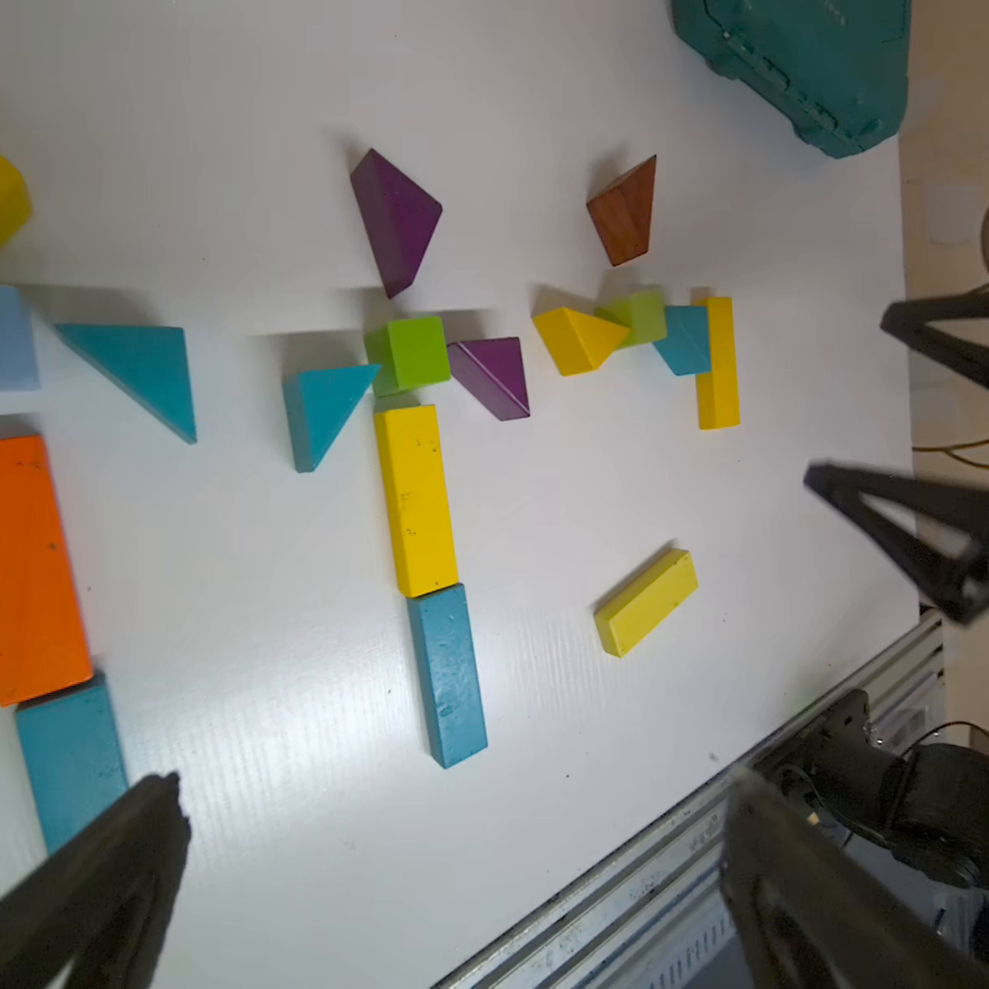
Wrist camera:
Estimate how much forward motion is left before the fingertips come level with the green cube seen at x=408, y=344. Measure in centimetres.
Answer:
approx. 19.8 centimetres
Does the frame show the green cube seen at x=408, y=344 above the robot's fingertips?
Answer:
yes
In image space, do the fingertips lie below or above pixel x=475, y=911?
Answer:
above
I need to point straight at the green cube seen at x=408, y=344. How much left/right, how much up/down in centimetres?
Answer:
2.1 centimetres left; 2.9 centimetres up
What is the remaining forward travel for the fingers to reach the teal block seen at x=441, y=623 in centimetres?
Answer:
approx. 16.8 centimetres
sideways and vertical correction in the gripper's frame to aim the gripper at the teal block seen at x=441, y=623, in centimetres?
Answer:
0.6 centimetres left; 10.1 centimetres down
